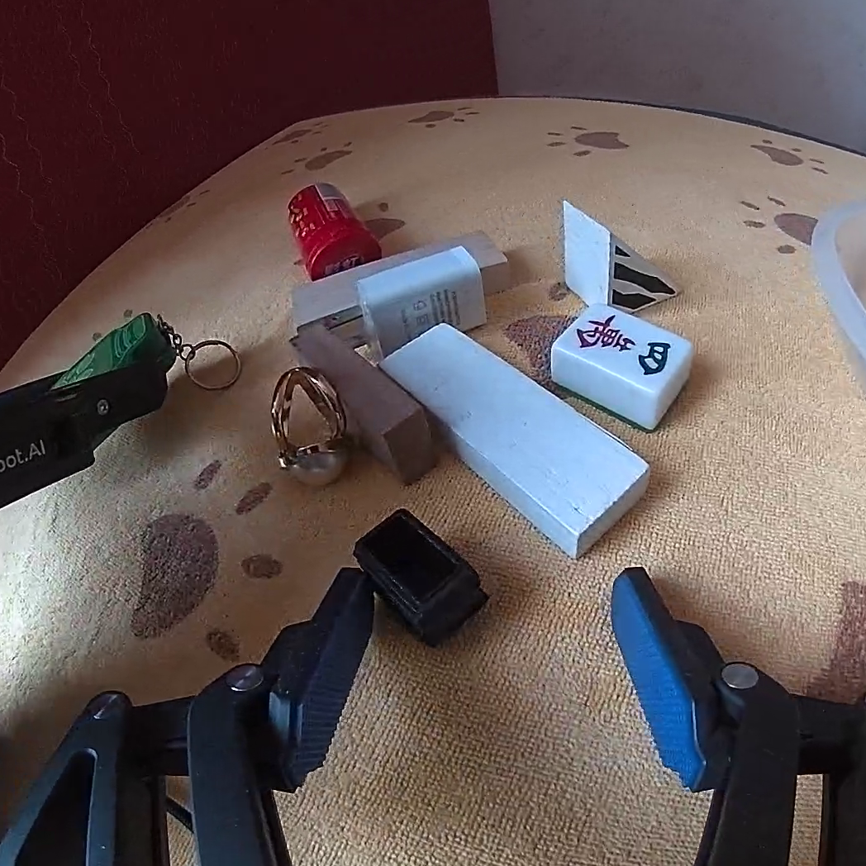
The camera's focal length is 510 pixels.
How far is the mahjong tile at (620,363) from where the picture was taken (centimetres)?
about 14.8 cm
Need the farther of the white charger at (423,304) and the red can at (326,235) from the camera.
the red can
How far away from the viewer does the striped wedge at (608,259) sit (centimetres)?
about 16.3 cm
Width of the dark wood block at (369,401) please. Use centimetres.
about 1.7 cm
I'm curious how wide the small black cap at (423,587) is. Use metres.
about 0.020 m
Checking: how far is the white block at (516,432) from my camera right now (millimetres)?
about 141 mm
